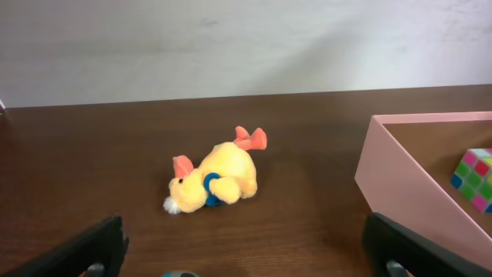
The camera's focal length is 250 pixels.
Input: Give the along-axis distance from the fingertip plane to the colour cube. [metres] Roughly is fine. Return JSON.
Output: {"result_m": 0.19}
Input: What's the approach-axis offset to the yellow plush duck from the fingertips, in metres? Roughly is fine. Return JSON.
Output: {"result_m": 0.17}
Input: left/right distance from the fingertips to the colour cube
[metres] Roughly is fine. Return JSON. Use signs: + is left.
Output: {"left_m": -0.28}
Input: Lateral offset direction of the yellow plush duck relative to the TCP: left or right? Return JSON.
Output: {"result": "left"}
